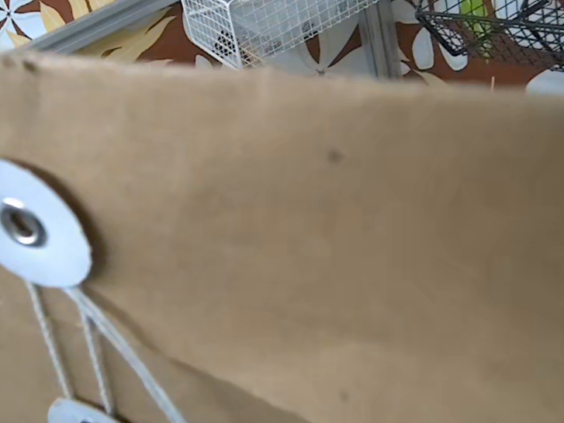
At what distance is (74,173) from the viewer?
7.8cm

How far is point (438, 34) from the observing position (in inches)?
30.40

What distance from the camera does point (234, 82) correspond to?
2.30 inches

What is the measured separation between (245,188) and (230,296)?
0.85 inches

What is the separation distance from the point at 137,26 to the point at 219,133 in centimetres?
68.6

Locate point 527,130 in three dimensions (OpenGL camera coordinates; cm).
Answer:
(2.1, 0.7, -5.3)

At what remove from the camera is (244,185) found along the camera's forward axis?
66mm

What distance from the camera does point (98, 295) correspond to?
3.67 inches

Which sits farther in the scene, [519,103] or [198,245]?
[198,245]

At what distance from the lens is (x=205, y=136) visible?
0.06 meters

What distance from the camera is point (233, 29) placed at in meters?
0.58

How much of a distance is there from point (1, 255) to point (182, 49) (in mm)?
681

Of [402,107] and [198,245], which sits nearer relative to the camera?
[402,107]

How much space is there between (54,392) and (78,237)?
4.8 cm

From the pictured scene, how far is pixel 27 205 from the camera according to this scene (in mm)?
84

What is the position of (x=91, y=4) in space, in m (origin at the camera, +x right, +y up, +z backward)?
(-0.249, 0.253, -0.638)

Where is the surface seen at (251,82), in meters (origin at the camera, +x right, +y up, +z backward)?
(-0.004, 0.013, -0.058)

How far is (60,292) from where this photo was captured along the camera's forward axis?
9.5 cm

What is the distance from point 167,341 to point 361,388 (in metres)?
0.03

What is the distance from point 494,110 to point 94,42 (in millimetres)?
686
